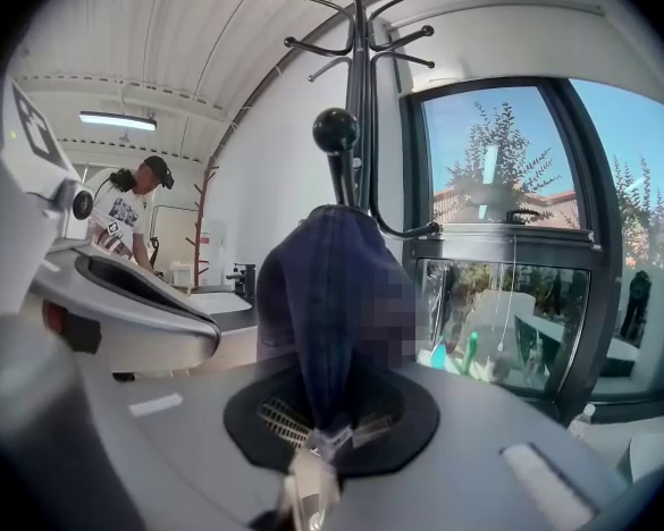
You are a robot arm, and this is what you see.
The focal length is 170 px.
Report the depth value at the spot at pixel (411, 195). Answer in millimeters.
Roughly 594mm from the viewpoint.

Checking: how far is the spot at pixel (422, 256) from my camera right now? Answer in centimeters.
Somewhere near 61.9cm.

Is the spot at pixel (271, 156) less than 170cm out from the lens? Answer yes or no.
Yes

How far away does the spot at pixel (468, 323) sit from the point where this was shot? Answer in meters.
Approximately 0.597m.

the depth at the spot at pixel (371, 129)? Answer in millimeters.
Approximately 179mm.

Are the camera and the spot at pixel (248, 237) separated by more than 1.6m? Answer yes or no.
No

